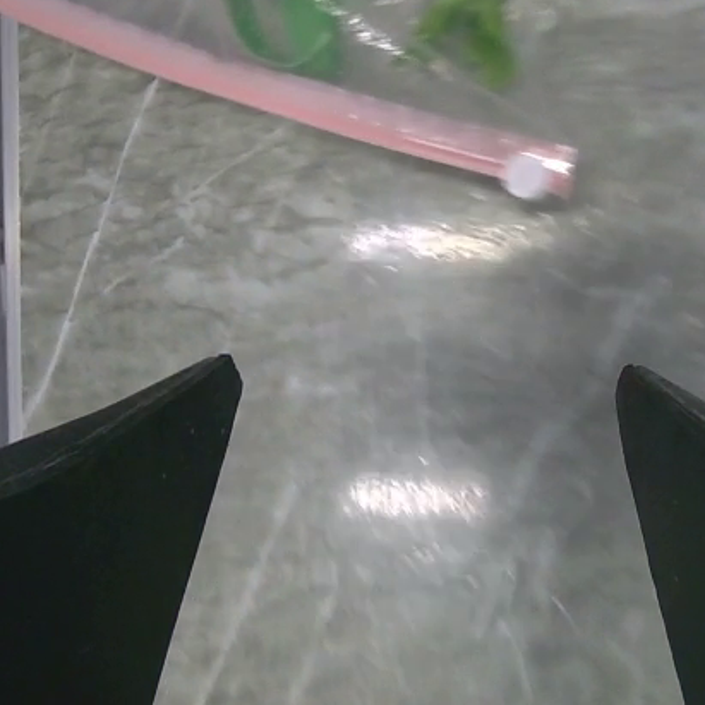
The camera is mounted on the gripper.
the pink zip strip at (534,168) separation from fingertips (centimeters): 10.2
